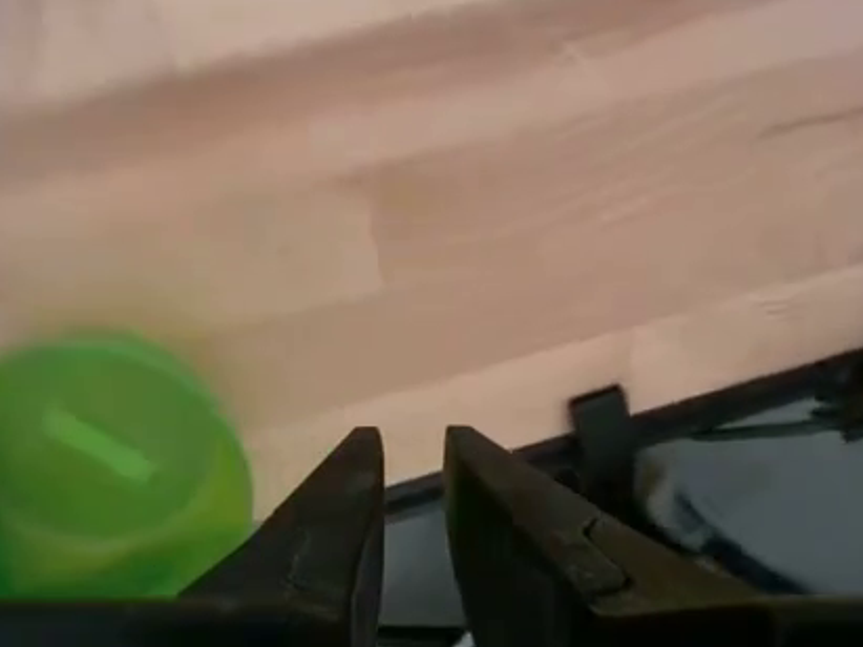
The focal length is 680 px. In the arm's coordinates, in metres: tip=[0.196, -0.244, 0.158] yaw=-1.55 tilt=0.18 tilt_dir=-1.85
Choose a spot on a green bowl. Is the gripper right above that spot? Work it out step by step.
Green bowl: pixel (68, 467)
Going straight down, the gripper lands at: (303, 224)
Gap right in the picture ≈ -0.098 m
Gap up in the picture ≈ -0.088 m
Picture right, in the arm's axes = (cos(yaw), sin(yaw)) = (cos(-1.55), sin(-1.55)) = (0.021, -1.000)
Picture up, in the arm's axes = (-sin(yaw), cos(yaw)) = (1.000, 0.021)
Move = gap right · picture right + gap up · picture up = -0.098 · (0.021, -1.000) + (-0.088) · (1.000, 0.021) = (-0.090, 0.096) m
Target = tip + move = (0.196, -0.244) + (-0.090, 0.096) = (0.106, -0.148) m
Distance to move = √((-0.090)² + 0.096²) = 0.132 m
Lined up (within 0.02 m)? 0.132 ≥ 0.02, so no
